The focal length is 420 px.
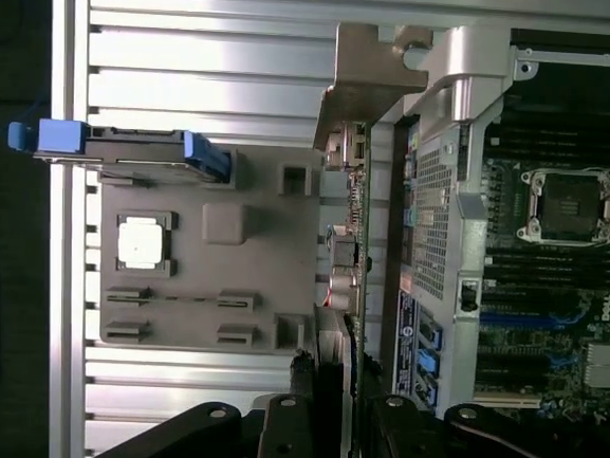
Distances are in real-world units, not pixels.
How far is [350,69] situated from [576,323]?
426mm

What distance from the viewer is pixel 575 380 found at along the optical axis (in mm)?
413

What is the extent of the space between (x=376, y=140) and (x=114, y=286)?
0.304 metres

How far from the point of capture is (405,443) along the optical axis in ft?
0.273

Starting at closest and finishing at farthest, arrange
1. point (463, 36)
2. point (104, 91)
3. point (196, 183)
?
point (463, 36) → point (196, 183) → point (104, 91)

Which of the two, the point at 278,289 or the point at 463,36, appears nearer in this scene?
the point at 463,36

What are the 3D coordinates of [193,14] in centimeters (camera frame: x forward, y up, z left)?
(42.3, 21.5, 11.1)

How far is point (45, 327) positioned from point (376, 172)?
1302 mm

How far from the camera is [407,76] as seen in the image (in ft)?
0.350

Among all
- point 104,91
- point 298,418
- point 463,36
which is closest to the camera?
point 298,418

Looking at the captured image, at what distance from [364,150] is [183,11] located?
1.225ft

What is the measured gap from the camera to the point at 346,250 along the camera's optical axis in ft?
0.467

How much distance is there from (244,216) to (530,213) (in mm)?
289

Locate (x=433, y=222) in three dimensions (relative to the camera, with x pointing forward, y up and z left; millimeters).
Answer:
(318, 5, -99)

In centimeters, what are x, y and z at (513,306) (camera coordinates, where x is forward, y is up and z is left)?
(41.0, -7.8, -21.0)

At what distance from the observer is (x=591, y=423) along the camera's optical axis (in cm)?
41.3

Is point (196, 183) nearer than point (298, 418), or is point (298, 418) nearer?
point (298, 418)

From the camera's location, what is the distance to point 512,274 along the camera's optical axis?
1.340ft

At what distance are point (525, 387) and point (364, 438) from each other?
0.376 m

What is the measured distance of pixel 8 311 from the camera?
4.289ft

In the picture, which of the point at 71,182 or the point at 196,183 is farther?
the point at 71,182

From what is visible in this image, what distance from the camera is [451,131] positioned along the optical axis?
27.7cm

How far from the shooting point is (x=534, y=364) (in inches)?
16.22
